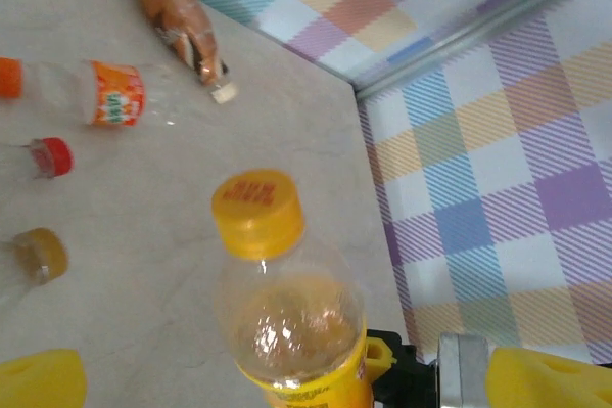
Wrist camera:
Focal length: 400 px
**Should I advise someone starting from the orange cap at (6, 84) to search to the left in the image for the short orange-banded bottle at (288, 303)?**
no

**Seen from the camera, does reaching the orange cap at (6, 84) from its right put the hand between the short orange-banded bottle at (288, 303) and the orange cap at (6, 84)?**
yes

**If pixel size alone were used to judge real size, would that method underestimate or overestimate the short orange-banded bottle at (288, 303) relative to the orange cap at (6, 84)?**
overestimate

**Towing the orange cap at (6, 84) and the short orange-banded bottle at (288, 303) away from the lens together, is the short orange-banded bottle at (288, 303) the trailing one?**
yes

